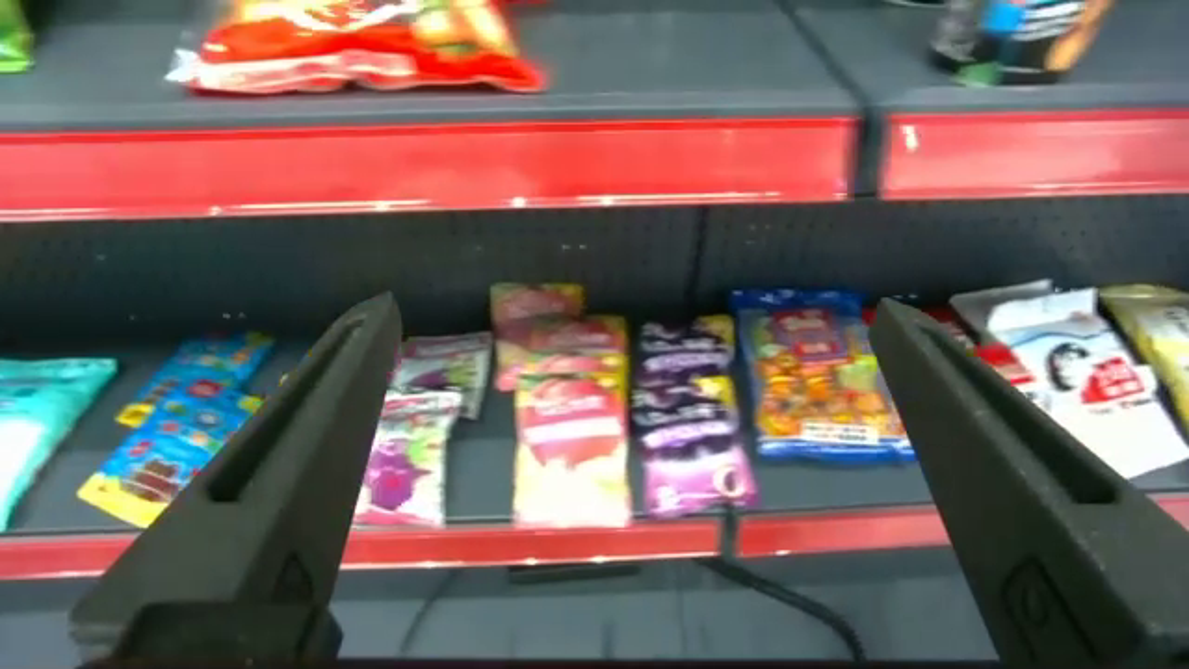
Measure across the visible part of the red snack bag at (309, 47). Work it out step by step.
Physical size ≈ 16.4 cm
Edges: (197, 47), (515, 47)
Apparent size = 515 − 197 = 318 px
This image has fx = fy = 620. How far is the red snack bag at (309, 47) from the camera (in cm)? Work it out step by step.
Depth = focal length × physical size / apparent size = 620 × 16.4 / 318 = 32.0 cm
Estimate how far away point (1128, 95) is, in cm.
29.1
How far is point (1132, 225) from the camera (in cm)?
73.8
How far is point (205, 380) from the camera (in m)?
0.69
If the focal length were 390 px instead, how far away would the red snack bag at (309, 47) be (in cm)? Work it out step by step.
Depth = focal length × physical size / apparent size = 390 × 16.4 / 318 = 20.1 cm
